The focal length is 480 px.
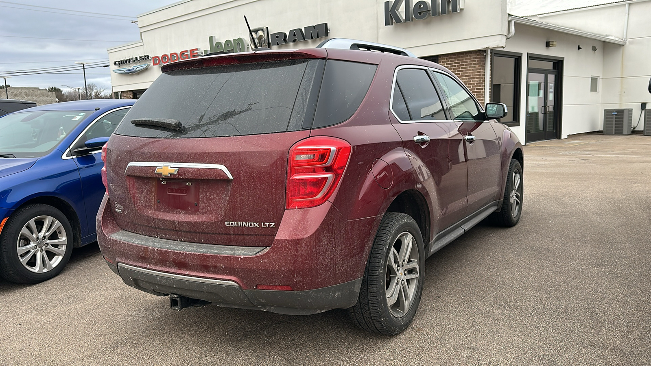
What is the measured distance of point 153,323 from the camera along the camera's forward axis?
3.37 m

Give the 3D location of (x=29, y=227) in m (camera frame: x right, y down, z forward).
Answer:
(-2.61, 0.39, 4.27)

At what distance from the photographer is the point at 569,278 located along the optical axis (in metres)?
3.87

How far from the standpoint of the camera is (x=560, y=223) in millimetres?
5551

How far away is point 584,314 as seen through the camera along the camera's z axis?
3.23m

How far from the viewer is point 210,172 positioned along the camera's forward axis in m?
2.54

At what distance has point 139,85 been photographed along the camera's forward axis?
77.6ft

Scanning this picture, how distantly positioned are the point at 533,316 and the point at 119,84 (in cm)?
2543

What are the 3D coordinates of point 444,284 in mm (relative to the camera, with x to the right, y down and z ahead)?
(948, 808, 3854)

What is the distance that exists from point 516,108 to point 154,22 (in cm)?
1648

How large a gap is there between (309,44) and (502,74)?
661 centimetres

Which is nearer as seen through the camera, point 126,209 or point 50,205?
point 126,209

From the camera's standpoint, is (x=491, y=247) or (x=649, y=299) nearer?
(x=649, y=299)

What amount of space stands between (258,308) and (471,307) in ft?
5.33

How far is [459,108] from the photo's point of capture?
4285mm

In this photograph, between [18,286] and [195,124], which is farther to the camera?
[18,286]

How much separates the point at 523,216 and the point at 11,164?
5.55 m

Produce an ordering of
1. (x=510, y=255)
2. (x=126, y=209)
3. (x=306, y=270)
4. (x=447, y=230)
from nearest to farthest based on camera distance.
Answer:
(x=306, y=270)
(x=126, y=209)
(x=447, y=230)
(x=510, y=255)

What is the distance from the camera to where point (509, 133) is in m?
5.26

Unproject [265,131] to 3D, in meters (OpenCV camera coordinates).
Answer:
(-0.31, -0.27, 2.52)

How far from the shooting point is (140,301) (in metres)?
3.77

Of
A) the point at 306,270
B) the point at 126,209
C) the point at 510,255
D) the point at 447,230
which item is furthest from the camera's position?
the point at 510,255

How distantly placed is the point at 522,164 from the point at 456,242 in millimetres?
1460
